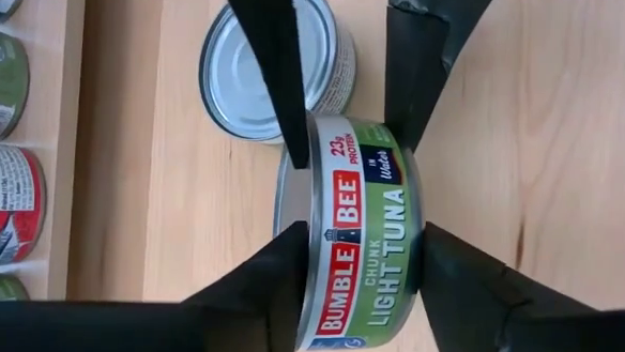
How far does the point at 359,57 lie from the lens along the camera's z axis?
0.193m

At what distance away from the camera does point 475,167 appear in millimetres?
161

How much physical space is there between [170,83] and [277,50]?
7.66 inches

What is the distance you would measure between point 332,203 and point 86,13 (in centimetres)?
33.7

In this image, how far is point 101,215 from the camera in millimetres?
280

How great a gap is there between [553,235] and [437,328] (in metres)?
0.094

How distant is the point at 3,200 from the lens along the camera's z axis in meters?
0.217

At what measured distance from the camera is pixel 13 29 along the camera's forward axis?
274mm

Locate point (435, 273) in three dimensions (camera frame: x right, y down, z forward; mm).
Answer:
(31, 25, 86)

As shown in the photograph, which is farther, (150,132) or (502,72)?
(150,132)

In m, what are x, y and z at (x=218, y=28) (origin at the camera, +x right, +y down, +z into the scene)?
(-0.052, -0.082, 0.194)

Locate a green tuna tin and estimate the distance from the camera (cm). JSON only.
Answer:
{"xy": [355, 238], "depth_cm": 9.1}

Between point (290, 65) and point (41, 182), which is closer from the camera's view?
point (290, 65)

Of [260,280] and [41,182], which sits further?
[41,182]

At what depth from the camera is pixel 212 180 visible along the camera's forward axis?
0.232 meters

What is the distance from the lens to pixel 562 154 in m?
0.145

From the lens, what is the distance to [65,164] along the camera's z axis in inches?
9.59

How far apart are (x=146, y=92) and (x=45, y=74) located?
0.065m
